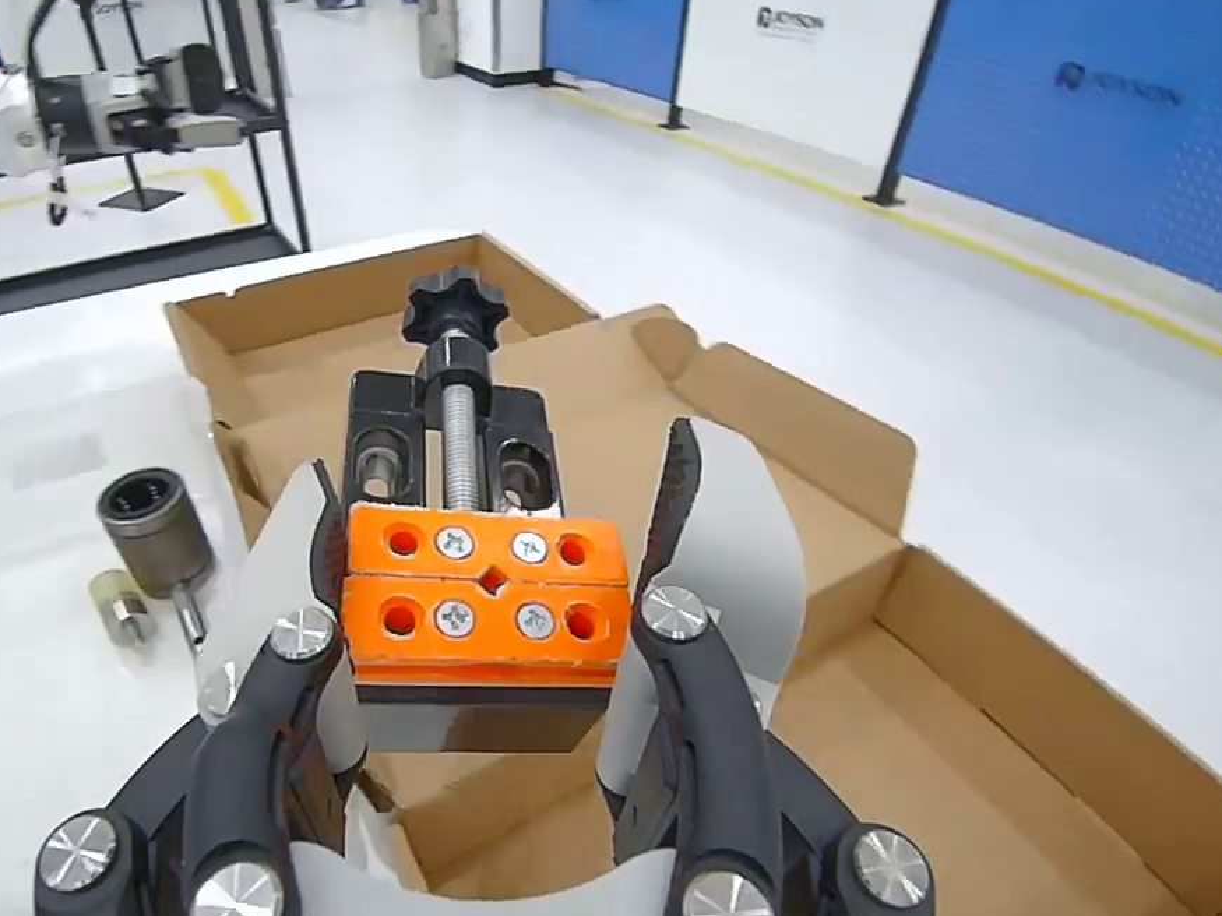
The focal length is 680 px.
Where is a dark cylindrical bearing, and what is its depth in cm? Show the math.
Pixel: (148, 515)
Edges: (128, 473), (183, 584)
Span in pixels = √((183 − 128)² + (584 − 473)²) = 124 px
Real span ≈ 7.5 cm
Distance = focal length × real span ÷ span in pixels = 680 × 7.5 ÷ 124 = 41.1 cm
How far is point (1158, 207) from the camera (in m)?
2.068
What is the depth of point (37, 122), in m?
0.483
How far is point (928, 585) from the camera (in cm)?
36.6
